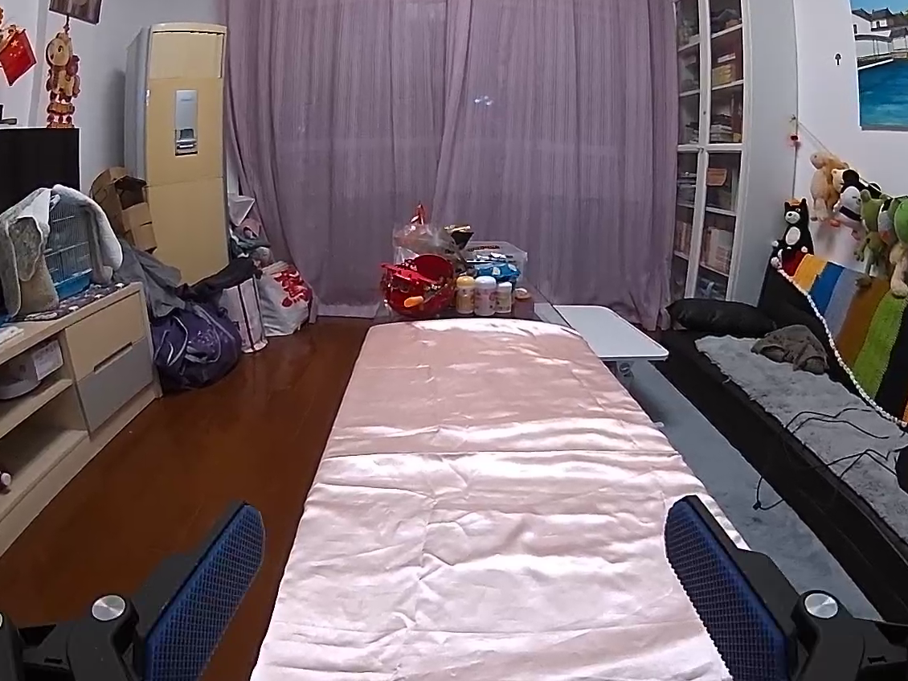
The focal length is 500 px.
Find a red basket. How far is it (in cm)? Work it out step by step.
Position in the image: (424, 275)
Edge pixels: (382, 287), (454, 287)
Size in the image = 454 - 382 = 72 px
Physical size ≈ 20.0 cm
Depth = focal length * physical size / size in the image = 500 * 20.0 / 72 = 138.9 cm
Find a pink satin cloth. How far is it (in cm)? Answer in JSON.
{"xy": [477, 584], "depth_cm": 47.1}
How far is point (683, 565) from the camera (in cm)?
10.2
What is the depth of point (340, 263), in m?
2.640
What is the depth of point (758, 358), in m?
1.587
